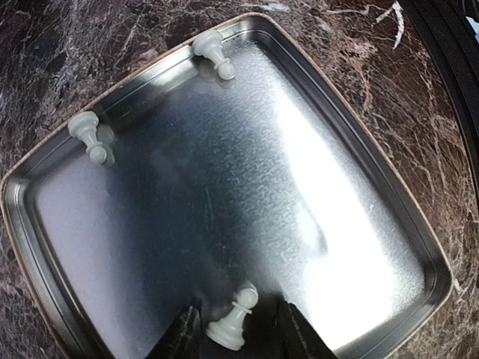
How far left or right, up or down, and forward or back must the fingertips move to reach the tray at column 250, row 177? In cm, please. right: 0.4; up: 4.5; forward: 3.5
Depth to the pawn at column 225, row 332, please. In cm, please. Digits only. 8.7
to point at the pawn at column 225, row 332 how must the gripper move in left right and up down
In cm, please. left: 0.5; down: 0.1
